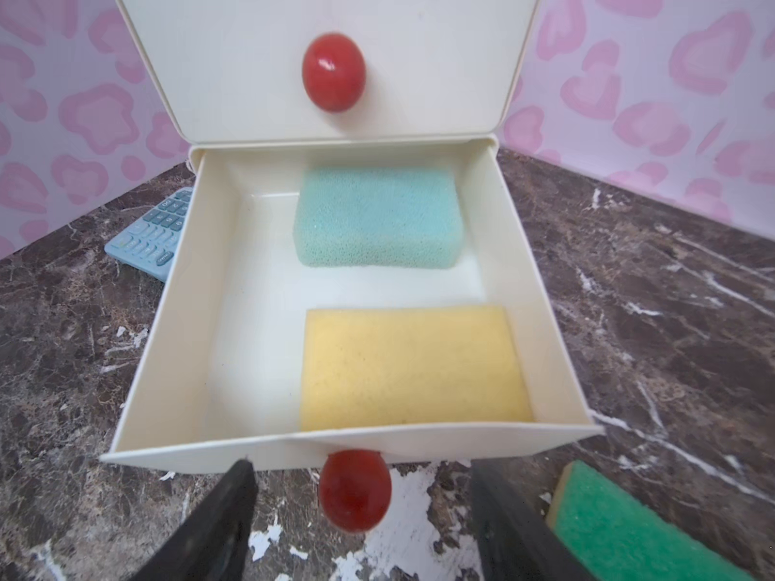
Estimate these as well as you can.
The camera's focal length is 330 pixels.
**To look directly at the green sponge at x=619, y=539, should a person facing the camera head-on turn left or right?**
Left.

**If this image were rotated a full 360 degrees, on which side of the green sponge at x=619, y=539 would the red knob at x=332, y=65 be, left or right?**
Left.

